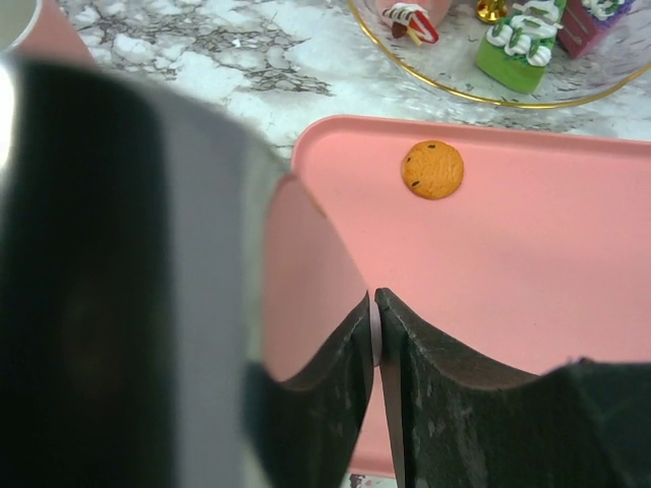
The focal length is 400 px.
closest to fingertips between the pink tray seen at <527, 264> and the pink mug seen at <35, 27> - the pink tray
